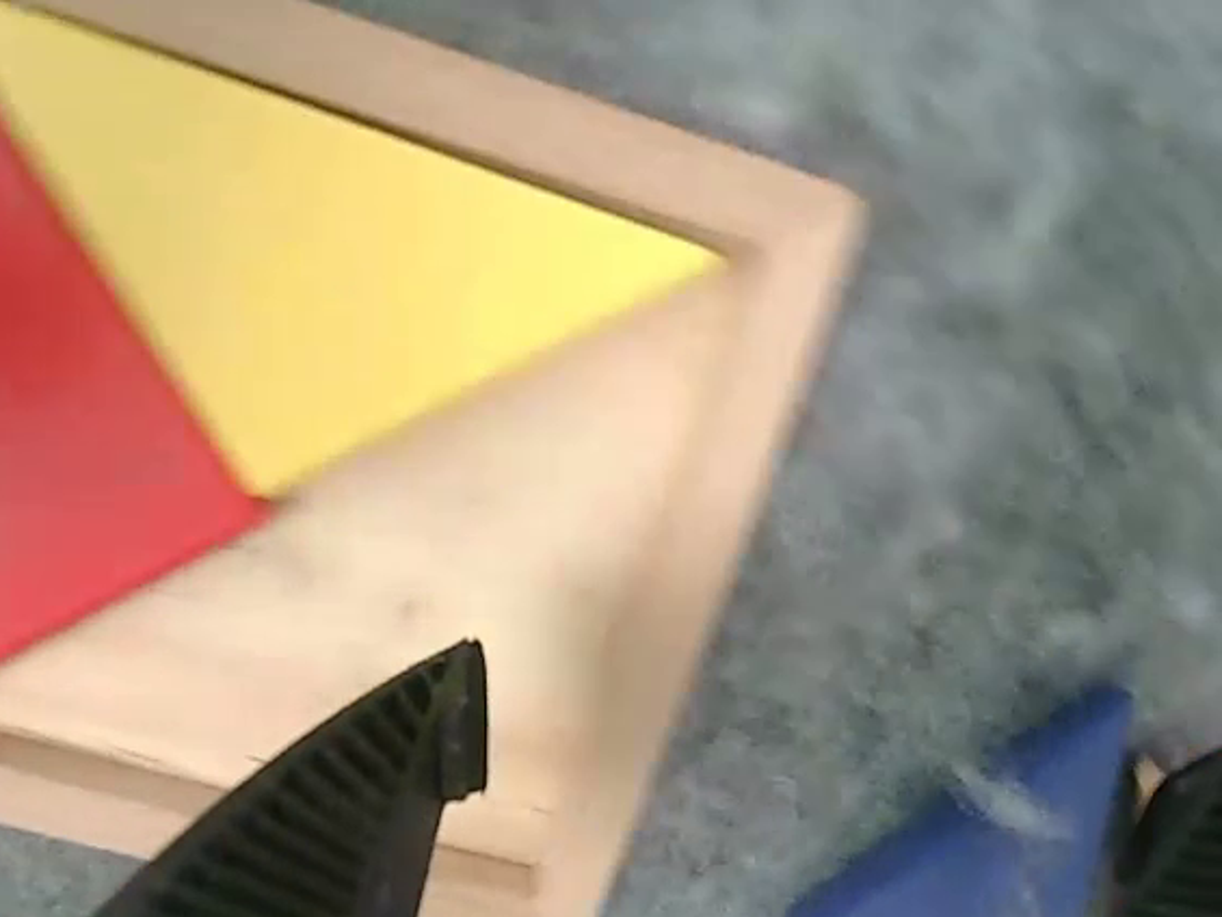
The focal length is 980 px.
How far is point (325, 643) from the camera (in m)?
0.151
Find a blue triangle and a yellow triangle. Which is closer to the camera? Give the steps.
Blue triangle: pixel (950, 885), depth ≈ 16.0 cm
Yellow triangle: pixel (329, 275), depth ≈ 12.7 cm
Depths: 12.7 < 16.0
Answer: yellow triangle
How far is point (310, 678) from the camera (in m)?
0.153
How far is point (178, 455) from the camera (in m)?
0.134
